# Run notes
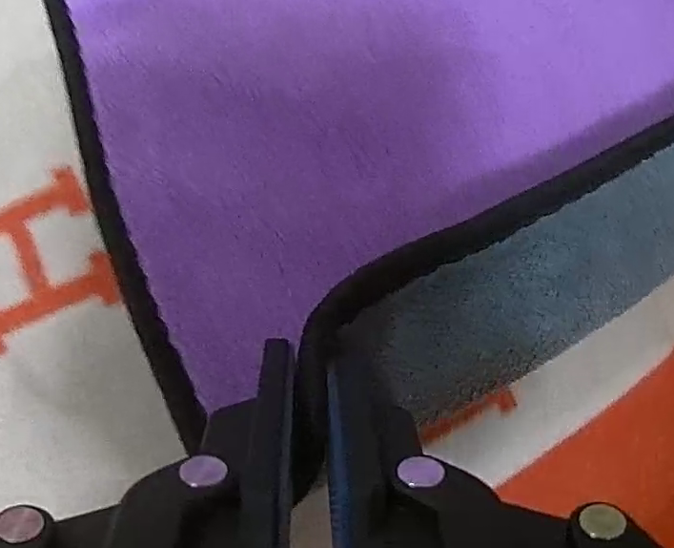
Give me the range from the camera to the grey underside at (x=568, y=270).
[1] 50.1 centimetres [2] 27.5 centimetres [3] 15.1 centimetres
3
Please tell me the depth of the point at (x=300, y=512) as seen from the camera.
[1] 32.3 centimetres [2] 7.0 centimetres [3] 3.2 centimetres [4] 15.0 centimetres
4
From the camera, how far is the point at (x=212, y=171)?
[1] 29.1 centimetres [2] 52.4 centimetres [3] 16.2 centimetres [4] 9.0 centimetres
3
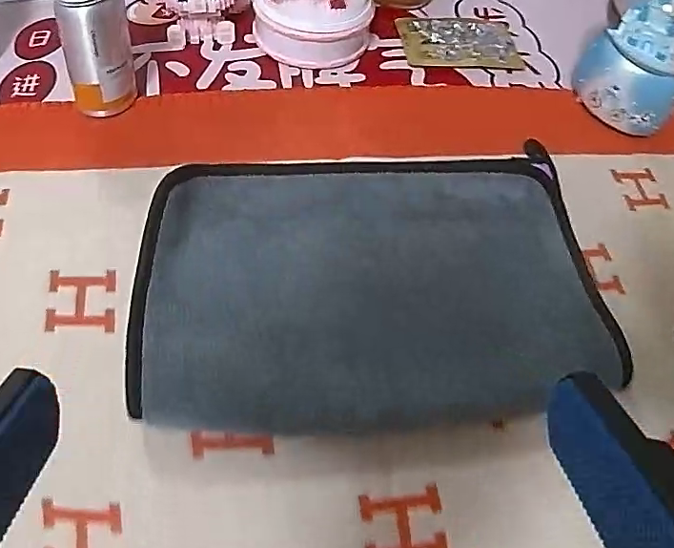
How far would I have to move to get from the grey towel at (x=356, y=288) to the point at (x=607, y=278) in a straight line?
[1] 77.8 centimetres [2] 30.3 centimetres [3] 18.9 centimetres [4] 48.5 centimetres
3
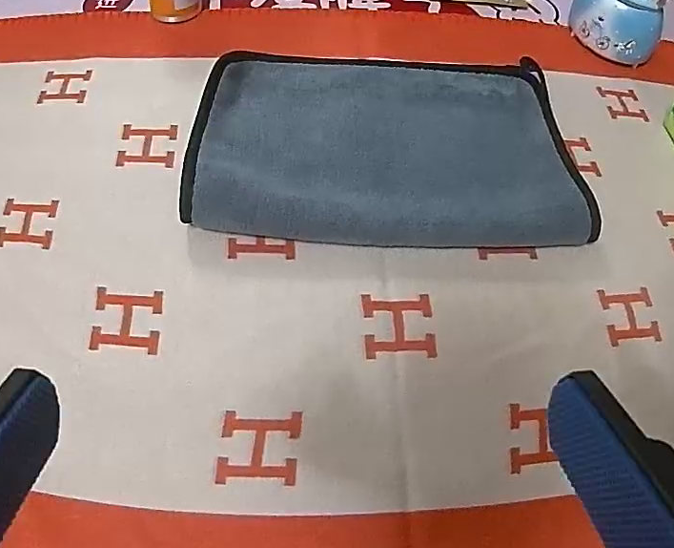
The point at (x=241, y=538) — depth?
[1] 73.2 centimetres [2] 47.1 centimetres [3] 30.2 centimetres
3
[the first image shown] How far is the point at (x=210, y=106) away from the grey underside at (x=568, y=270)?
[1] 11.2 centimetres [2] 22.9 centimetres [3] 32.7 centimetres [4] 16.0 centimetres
1
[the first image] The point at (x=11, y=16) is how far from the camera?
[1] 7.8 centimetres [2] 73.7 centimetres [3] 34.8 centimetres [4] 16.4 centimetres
4
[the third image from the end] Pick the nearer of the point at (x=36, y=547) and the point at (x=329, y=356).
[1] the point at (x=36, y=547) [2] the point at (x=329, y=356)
1
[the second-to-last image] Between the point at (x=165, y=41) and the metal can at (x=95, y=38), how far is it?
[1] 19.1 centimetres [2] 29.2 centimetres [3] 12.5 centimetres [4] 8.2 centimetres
3
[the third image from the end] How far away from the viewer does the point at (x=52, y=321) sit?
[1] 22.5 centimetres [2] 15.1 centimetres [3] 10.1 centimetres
2
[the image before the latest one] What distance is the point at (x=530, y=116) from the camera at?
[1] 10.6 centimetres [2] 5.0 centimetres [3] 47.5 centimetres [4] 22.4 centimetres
3
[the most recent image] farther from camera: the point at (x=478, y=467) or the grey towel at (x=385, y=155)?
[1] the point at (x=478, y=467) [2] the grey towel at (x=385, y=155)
2
